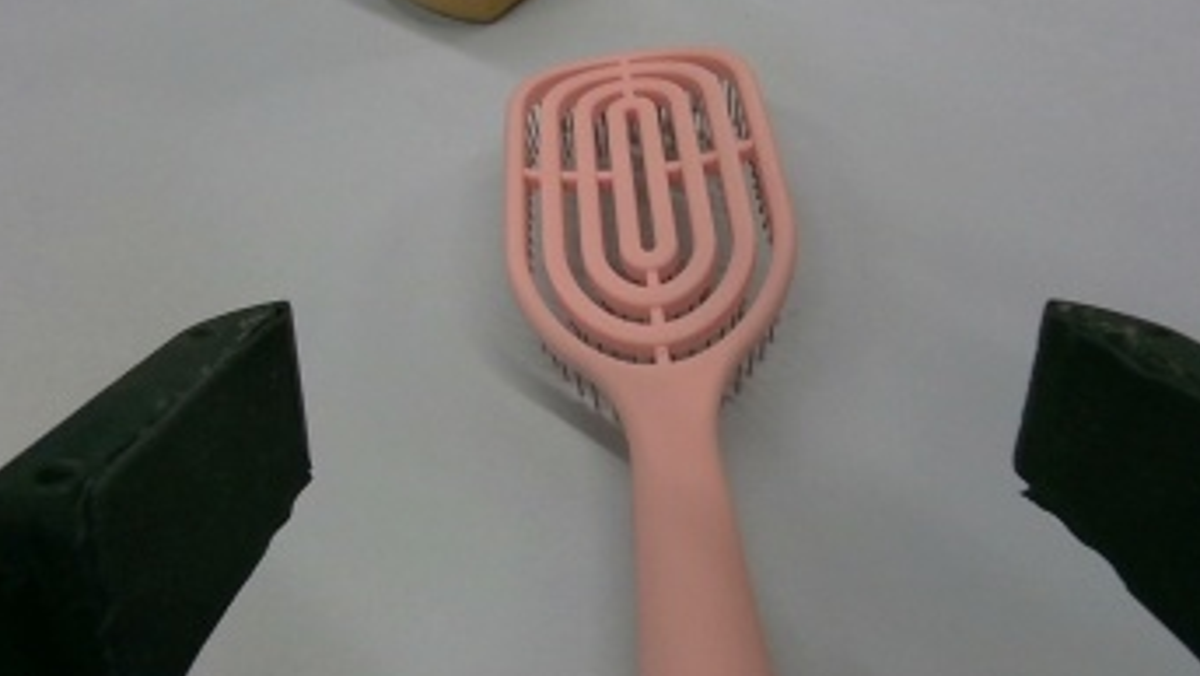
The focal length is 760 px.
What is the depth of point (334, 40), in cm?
29.7
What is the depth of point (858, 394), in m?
0.194
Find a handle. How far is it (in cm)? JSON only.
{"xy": [701, 642], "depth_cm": 13.5}
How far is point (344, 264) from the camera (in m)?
0.231
